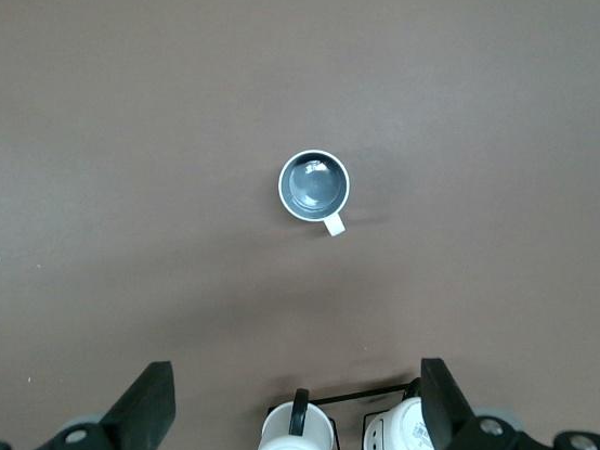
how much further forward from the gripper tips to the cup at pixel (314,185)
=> About 16.2 in
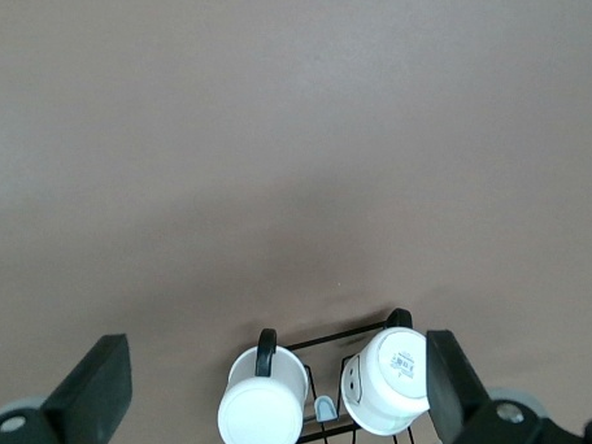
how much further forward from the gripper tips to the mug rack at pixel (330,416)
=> About 13.7 in
